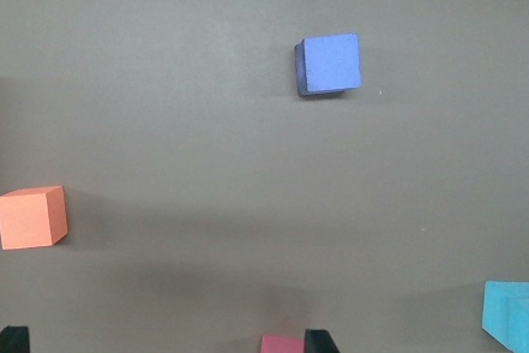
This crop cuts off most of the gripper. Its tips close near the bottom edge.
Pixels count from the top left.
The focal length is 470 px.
> left or right of the jaws: the block near 30,213
left
> Along the gripper's forward direction, how far do the fingertips have left to the block near 30,213? Roughly is fine. Say it as you would aloud.
thirty-seven centimetres
